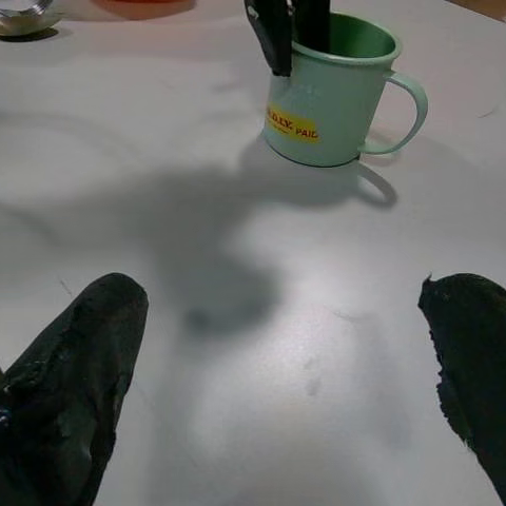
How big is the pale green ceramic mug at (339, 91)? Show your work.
Actual span ≈ 10.5 cm
Endpoints: (270, 81), (427, 104)
Span in pixels = sqrt((427 - 270)^2 + (104 - 81)^2) = 159 px
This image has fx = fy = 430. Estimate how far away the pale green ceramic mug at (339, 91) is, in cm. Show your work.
Distance = focal length * actual span / span in pixels = 430 * 10.5 / 159 = 28.4 cm
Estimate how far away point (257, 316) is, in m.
0.219
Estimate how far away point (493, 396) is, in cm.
7.3
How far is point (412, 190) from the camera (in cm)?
30.4
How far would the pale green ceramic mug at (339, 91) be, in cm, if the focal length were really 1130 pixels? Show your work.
Distance = focal length * actual span / span in pixels = 1130 * 10.5 / 159 = 74.6 cm
